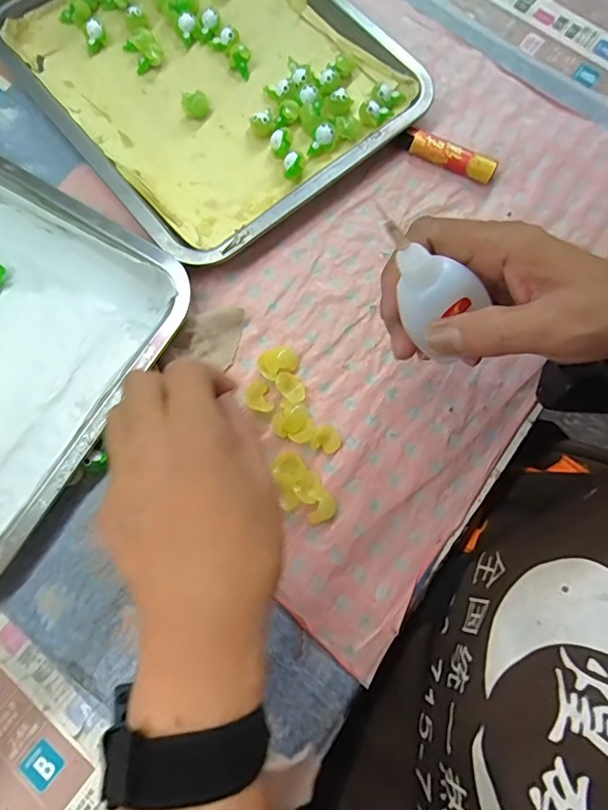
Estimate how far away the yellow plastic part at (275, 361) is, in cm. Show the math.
Edges: (257, 363), (299, 363)
Actual size ≈ 3.0 cm
Size in pixels = 299 - 257 = 42 px
Focal length ≈ 480 px
Depth = focal length · actual size / size in pixels = 480 · 3.0 / 42 = 34.3 cm
